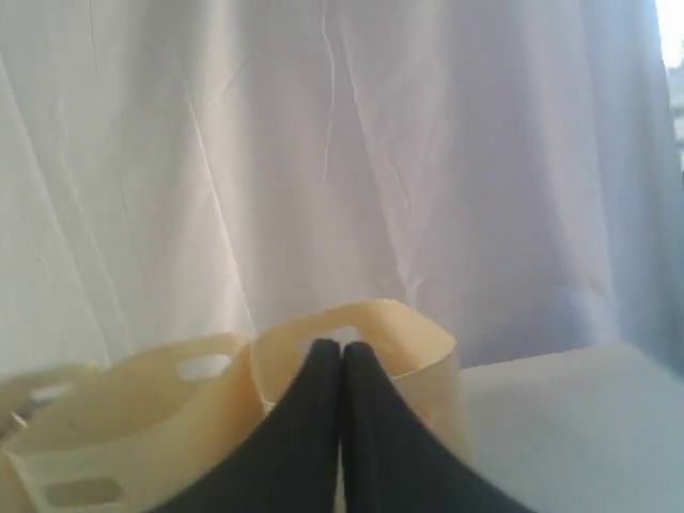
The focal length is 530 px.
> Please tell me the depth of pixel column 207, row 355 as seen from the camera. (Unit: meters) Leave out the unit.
0.667
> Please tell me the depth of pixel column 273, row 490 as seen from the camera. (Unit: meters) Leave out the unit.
0.062
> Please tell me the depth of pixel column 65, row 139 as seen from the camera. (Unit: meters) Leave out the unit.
0.777
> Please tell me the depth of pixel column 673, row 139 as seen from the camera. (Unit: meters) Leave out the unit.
0.682
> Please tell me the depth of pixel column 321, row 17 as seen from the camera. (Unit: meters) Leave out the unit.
0.709
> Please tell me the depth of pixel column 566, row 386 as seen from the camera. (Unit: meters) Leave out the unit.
0.636
